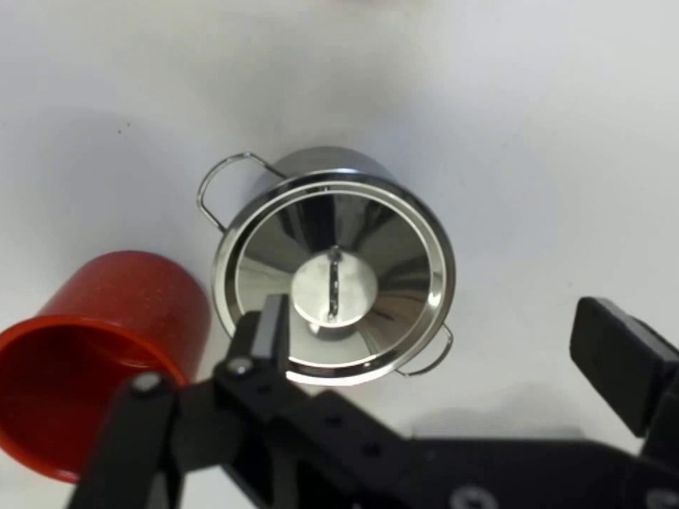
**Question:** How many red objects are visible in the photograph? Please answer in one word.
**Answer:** One

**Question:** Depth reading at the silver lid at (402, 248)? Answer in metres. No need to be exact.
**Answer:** Approximately 0.21 m.

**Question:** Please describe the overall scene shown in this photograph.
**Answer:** The photograph shows a shiny metal pot with a lid and wire side handles, viewed from above on a white surface. A red cup-like container lies to the left of the pot. Parts of a black gripper extend across the lower portion and right side of the view.

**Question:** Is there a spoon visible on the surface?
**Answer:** No, there is no spoon visible on the surface.

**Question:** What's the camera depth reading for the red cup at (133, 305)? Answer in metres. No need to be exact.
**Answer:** Approximately 0.23 m.

